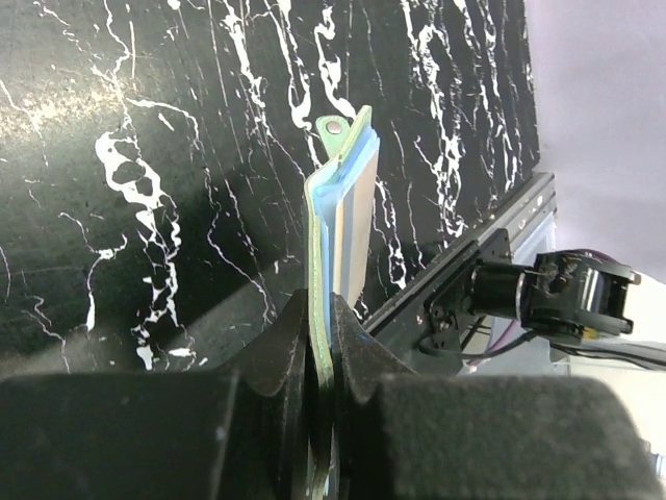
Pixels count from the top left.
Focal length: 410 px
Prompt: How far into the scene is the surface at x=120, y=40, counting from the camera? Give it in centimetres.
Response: approximately 20 centimetres

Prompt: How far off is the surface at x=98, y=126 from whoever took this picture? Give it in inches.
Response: approximately 8 inches

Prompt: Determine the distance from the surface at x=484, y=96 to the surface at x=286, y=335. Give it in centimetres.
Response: approximately 47 centimetres

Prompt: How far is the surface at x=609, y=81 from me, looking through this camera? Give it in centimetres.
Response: approximately 53 centimetres

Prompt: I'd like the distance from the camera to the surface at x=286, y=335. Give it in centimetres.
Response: approximately 10 centimetres

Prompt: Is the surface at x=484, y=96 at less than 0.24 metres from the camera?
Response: no

